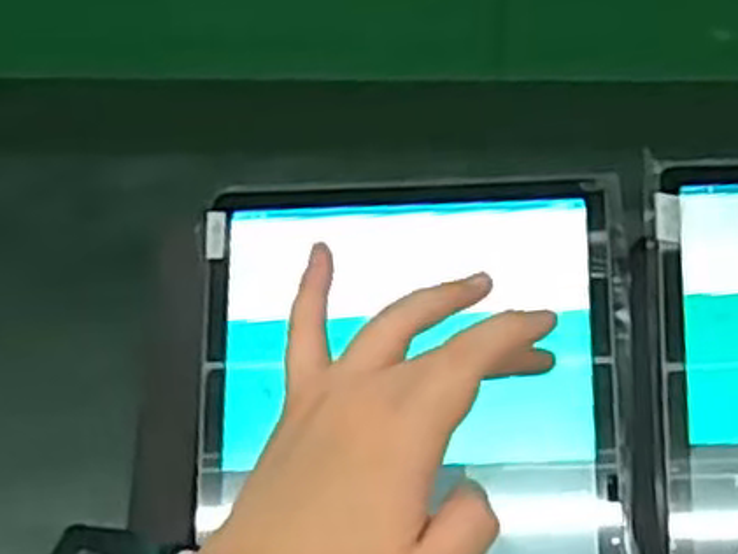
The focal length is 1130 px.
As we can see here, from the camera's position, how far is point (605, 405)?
0.443m

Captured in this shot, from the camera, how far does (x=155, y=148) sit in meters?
0.535

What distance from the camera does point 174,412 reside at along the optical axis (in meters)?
0.469

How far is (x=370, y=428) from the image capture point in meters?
0.367

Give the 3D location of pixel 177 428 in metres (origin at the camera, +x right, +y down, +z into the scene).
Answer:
(-0.076, 0.061, 0.467)

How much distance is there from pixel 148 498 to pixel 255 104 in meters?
0.189

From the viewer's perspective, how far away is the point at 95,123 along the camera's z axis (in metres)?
0.535

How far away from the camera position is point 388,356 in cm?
40.1

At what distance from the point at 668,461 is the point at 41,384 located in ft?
0.912

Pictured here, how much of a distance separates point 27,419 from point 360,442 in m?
0.212

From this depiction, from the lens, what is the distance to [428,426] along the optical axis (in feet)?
1.196

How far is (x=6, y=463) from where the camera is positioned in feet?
1.685

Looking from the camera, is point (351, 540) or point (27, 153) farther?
point (27, 153)

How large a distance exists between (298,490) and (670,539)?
0.152 m

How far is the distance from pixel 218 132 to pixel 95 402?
13.3 cm

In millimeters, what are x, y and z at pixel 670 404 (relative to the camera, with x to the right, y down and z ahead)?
(120, 50, 439)

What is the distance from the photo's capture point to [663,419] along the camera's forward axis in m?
0.438

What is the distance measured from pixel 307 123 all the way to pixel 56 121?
0.361ft

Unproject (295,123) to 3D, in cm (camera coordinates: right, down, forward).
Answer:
(-3.3, -7.0, 54.2)
